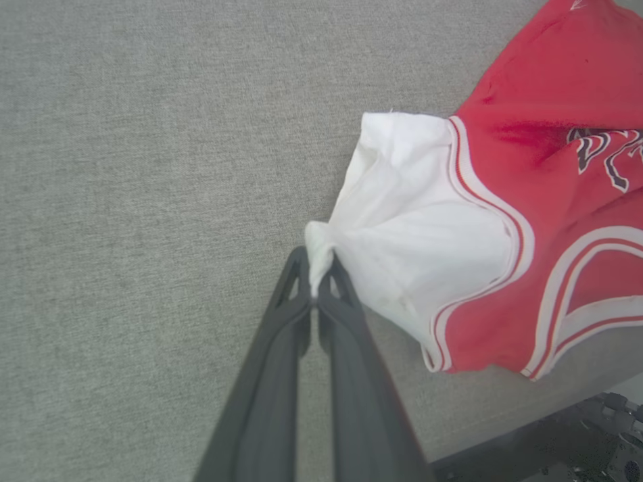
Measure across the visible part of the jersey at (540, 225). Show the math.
Physical size: about 19.3 cm
Edges: (488, 68), (580, 342)
Apparent size = sqrt((580 - 488)^2 + (342 - 68)^2) = 289 px
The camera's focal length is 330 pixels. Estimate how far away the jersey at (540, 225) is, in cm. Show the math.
Depth = focal length * physical size / apparent size = 330 * 19.3 / 289 = 22.0 cm
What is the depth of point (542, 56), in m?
0.247
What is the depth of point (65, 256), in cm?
15.7
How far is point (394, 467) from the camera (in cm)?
5.0
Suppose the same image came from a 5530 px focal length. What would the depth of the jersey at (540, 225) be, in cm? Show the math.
Depth = focal length * physical size / apparent size = 5530 * 19.3 / 289 = 369.3 cm
